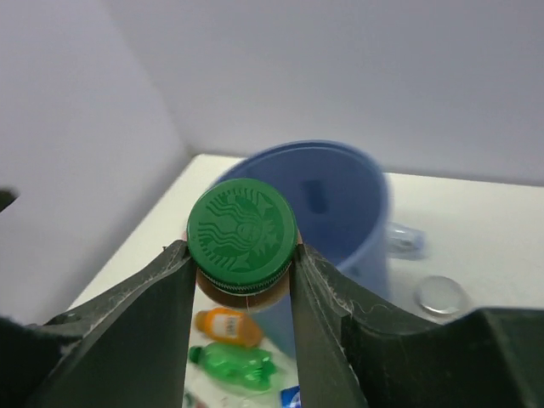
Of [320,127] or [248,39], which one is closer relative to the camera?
[248,39]

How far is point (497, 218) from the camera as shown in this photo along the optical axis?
0.659 meters

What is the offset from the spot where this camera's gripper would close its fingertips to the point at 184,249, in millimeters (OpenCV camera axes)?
(-19, -2, -20)

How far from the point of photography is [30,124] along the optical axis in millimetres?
728

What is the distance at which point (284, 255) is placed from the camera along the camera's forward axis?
128 millimetres

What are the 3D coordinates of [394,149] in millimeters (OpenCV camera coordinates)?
(255, -114, 784)

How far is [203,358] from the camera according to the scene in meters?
0.595

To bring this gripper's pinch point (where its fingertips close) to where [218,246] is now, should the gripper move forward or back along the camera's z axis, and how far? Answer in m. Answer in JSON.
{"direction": "back", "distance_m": 0.021}

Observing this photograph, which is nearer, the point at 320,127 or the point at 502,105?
the point at 502,105

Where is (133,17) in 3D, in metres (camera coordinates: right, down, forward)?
(-0.330, -0.442, 0.849)

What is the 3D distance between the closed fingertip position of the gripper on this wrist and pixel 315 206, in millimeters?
453

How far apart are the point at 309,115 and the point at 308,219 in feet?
1.019

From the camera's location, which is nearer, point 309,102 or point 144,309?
point 144,309

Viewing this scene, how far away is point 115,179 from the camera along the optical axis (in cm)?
92.0

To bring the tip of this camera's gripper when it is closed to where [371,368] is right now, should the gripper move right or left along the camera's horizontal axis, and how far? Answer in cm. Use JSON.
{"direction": "right", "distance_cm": 2.7}

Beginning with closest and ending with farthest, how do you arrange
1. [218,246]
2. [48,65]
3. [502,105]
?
[218,246]
[502,105]
[48,65]

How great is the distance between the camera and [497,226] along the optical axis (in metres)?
0.649

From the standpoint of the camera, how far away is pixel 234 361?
55.9 centimetres

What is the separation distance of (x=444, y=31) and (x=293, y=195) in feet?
1.111

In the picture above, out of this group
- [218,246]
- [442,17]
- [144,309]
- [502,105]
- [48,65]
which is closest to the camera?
[144,309]

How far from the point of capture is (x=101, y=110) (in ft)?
2.812

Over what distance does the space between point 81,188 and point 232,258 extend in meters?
0.843

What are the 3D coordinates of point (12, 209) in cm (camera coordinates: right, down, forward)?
(-53.7, 1.1, 72.5)

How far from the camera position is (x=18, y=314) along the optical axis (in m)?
0.766

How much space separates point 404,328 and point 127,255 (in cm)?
90.5

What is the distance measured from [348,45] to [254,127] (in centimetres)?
34.3

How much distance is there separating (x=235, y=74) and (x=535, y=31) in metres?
0.546
